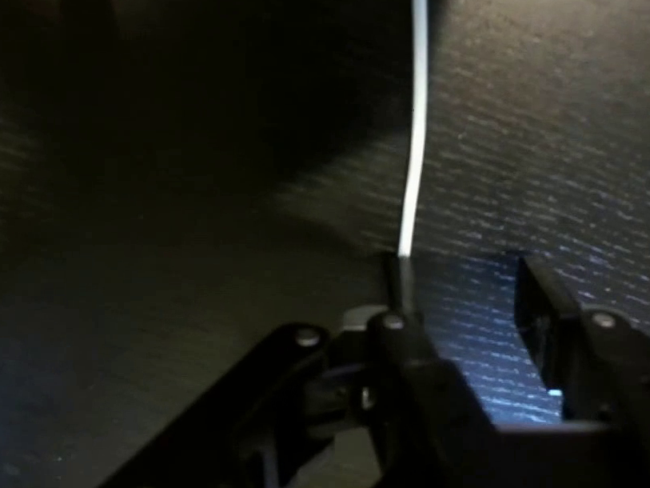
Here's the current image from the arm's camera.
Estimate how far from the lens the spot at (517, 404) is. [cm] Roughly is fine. 20 centimetres
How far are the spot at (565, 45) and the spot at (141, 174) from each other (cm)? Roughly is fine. 11 centimetres
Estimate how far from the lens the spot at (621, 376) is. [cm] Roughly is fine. 10 centimetres
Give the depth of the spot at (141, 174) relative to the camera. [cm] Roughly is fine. 16 centimetres
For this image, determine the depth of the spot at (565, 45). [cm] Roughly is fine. 14 centimetres
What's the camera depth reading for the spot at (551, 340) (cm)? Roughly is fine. 15 centimetres
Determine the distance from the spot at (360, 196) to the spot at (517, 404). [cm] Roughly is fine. 9 centimetres
